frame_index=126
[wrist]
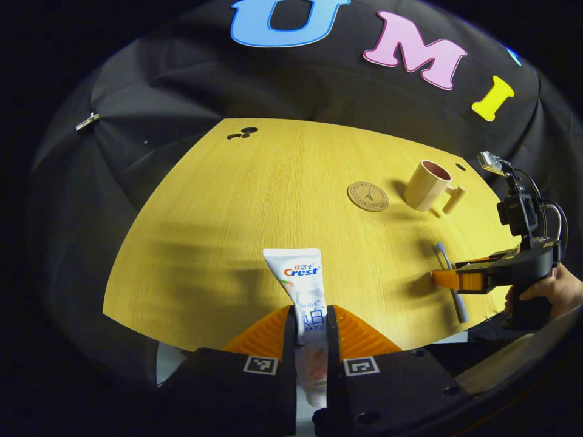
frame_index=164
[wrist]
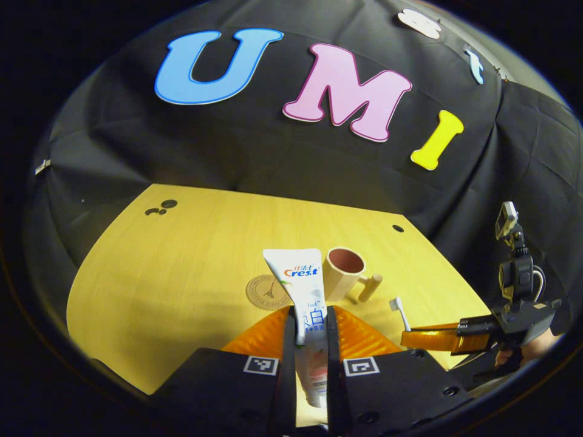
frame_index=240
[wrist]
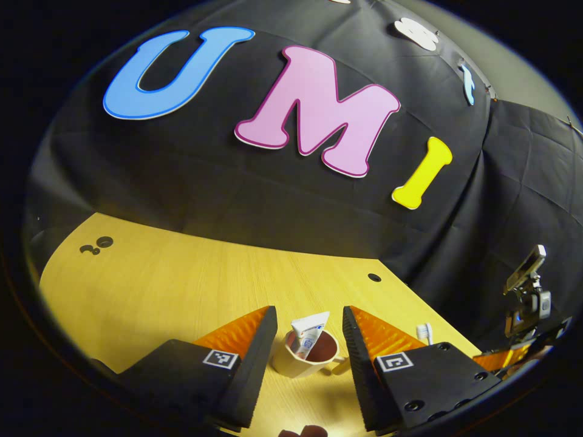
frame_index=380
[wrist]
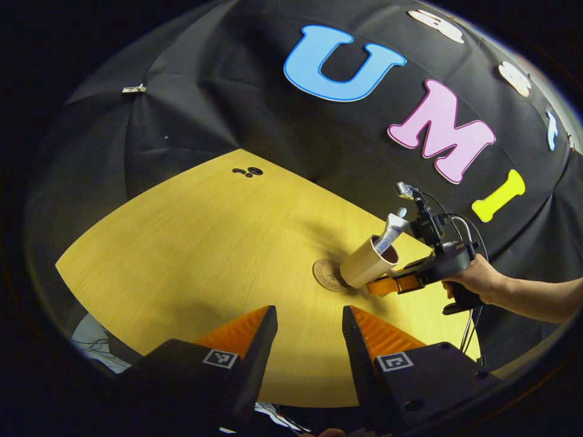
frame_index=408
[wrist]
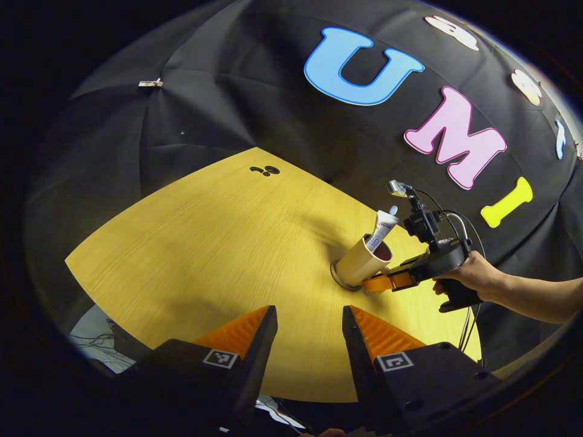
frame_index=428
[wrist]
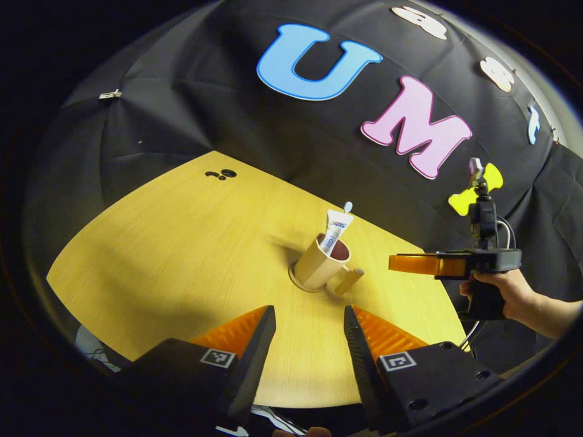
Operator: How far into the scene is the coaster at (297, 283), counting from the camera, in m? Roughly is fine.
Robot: 0.38
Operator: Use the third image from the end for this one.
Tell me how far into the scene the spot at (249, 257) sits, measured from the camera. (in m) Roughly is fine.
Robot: 0.36
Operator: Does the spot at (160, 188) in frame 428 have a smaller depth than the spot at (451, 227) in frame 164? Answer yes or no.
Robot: yes
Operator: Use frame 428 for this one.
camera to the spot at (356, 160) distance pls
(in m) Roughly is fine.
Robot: 0.62
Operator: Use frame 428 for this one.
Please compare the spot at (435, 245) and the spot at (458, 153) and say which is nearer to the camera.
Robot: spot at (458, 153)
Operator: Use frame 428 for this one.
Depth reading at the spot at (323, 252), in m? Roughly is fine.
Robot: 0.33
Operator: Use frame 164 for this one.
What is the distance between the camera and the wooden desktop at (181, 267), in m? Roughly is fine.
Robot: 0.36
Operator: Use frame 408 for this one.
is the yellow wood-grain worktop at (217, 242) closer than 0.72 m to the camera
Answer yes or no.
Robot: yes
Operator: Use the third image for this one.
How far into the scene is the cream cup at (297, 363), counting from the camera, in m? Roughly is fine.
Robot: 0.19
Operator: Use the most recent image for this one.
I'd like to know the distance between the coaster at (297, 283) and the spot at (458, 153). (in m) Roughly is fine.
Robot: 0.74
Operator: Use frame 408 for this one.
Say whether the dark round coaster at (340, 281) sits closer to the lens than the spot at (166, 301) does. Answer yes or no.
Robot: no
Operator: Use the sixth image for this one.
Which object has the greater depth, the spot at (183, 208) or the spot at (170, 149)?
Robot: spot at (170, 149)
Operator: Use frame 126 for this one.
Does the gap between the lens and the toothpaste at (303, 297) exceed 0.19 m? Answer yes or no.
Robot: no
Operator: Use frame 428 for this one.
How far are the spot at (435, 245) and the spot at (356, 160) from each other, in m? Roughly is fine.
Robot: 0.63
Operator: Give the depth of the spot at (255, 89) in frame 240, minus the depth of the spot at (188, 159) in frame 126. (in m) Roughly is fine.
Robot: -0.11
